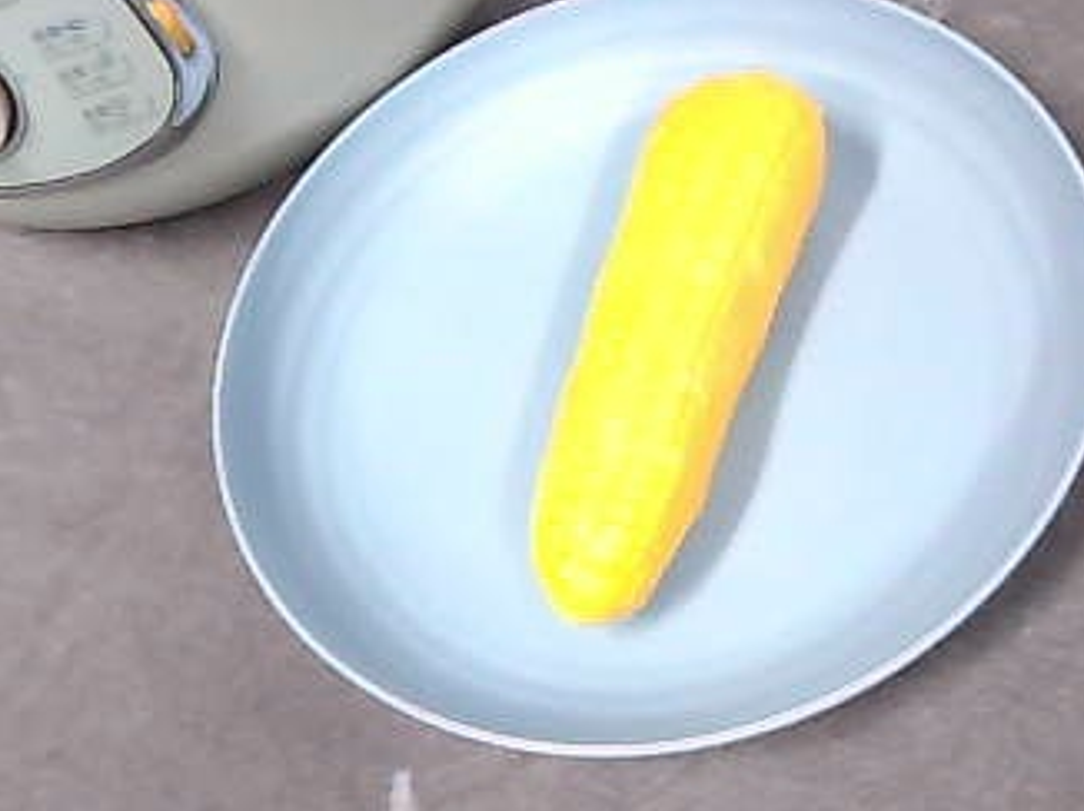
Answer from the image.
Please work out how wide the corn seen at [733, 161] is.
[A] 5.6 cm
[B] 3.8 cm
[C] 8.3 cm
B

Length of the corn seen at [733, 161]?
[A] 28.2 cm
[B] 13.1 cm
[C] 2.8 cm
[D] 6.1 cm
B

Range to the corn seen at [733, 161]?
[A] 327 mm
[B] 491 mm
A

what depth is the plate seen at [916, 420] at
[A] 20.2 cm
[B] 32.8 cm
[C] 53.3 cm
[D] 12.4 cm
B

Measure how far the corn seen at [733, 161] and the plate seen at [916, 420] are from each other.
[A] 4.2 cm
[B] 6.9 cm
B

